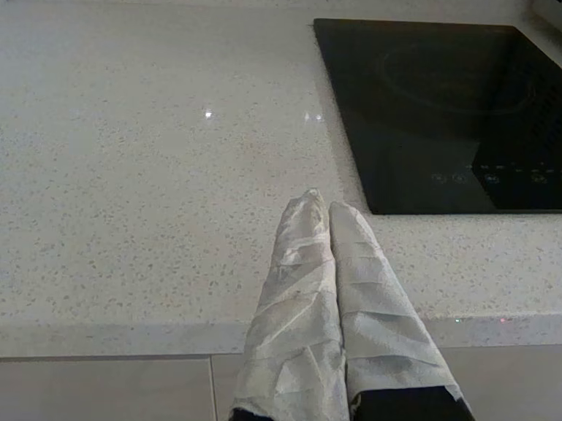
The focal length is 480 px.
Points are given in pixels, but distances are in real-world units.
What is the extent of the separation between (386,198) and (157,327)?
218 millimetres

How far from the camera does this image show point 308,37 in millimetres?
680

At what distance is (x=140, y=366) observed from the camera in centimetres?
32.8

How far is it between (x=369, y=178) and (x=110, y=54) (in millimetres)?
384

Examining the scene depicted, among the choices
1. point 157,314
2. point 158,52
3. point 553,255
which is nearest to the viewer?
point 157,314

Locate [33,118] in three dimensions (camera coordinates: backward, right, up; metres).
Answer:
(-0.488, -0.253, 0.094)

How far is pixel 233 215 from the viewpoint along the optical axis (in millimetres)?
389

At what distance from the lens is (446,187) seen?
0.427 metres

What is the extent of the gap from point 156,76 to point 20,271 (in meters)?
0.309

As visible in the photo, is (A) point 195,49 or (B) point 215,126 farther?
(A) point 195,49

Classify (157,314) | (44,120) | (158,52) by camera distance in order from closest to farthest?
(157,314), (44,120), (158,52)

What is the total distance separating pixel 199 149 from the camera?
45.8cm

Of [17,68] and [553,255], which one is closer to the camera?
[553,255]

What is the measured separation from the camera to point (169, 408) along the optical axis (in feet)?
1.179

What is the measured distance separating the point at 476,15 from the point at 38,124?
65.6 centimetres

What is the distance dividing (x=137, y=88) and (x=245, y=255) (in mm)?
289

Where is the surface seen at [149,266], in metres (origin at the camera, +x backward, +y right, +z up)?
(-0.344, -0.097, -0.041)

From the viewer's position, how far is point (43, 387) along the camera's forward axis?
0.334 meters

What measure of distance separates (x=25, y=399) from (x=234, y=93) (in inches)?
14.52

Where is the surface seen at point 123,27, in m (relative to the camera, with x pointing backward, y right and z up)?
(-0.675, -0.221, 0.256)

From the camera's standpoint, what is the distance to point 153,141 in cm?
46.5

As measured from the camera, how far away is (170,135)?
476 mm

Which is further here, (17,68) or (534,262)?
(17,68)
